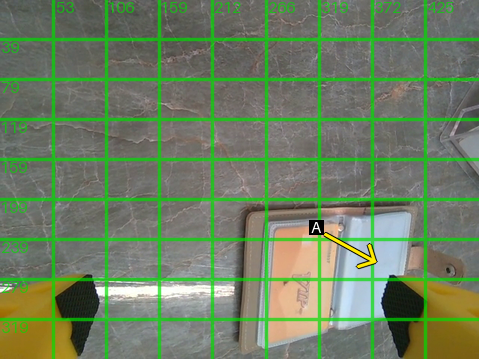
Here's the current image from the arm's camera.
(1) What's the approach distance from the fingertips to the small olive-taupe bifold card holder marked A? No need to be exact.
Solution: 0.11 meters
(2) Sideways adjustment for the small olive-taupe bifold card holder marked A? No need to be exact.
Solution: right: 0.11 meters
